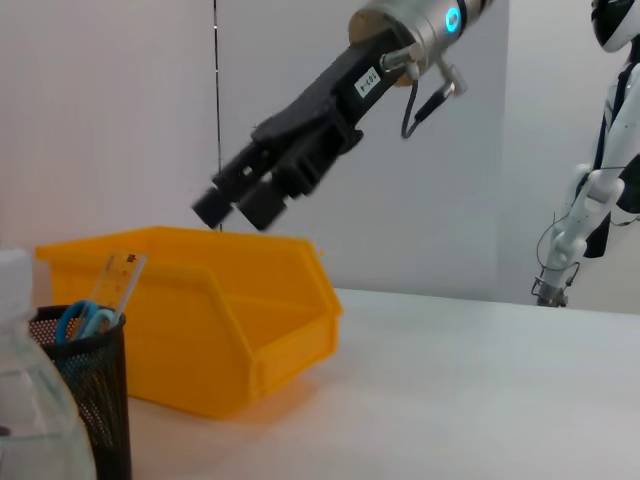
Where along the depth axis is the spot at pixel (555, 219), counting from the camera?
224.1 cm
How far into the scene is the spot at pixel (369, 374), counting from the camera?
53.8 cm
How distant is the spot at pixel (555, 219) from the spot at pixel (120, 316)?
213.4 cm
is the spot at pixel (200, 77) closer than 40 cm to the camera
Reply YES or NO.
NO
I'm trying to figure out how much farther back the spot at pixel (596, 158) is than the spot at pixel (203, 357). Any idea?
148.5 cm
